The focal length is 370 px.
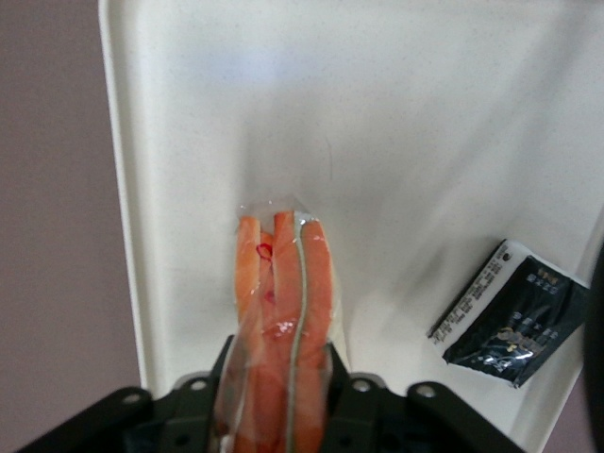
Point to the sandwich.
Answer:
(283, 274)

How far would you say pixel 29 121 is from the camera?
0.521 feet

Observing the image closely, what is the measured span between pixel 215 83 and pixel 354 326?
14.9 centimetres

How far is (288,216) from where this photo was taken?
7.10 inches

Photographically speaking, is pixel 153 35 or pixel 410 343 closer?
pixel 153 35

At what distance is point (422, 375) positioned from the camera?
232 millimetres

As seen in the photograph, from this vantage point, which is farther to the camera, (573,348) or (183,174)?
(573,348)

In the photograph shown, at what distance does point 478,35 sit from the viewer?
0.521 ft

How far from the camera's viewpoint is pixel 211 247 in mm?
187

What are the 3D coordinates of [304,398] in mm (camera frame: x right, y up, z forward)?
(-1, -58, 123)

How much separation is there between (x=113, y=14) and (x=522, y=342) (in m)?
0.244

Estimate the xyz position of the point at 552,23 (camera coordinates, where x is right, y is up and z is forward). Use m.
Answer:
(0.109, 0.090, 0.159)

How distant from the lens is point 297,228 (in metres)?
0.179

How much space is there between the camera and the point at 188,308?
0.656 feet

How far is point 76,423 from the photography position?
0.092 metres

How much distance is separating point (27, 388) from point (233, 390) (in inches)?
6.51

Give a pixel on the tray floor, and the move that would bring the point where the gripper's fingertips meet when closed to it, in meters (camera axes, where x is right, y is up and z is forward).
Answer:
[377,113], offset (0.043, 0.106, 0.014)

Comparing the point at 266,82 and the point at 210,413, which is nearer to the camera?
the point at 210,413

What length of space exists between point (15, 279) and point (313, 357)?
163 millimetres
